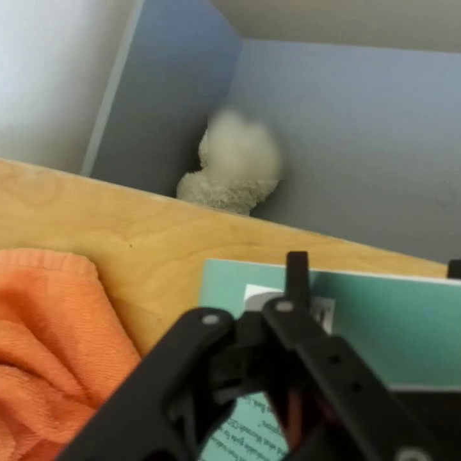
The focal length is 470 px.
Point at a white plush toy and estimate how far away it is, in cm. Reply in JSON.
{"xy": [234, 183], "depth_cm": 45.4}
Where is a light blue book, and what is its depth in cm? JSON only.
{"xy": [374, 312], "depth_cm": 14.8}
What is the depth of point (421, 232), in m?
0.449
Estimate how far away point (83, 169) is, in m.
0.409
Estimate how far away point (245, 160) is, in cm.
45.0
